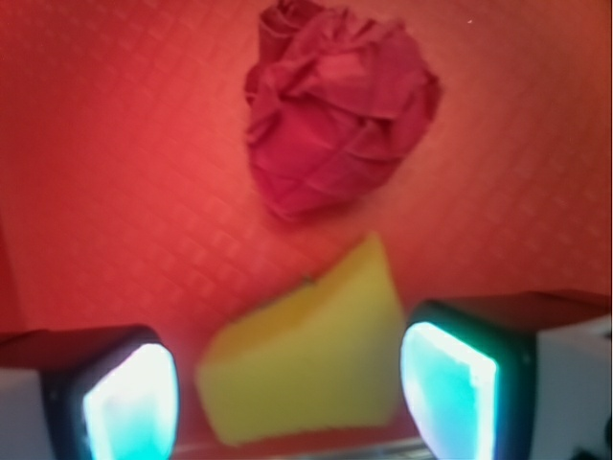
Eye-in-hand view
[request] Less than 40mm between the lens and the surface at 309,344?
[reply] No
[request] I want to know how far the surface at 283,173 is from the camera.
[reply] Approximately 72mm
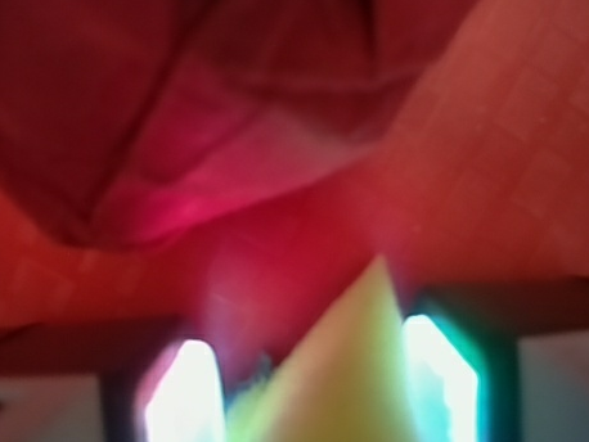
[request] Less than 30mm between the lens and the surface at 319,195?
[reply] No
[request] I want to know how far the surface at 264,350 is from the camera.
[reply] Approximately 65mm
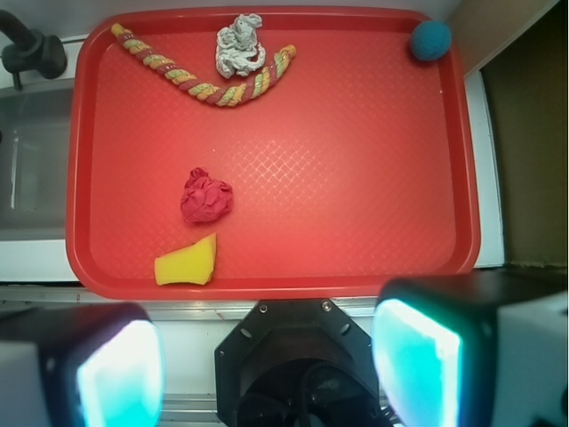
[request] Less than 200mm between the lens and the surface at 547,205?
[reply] No
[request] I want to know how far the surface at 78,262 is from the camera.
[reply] Approximately 273mm
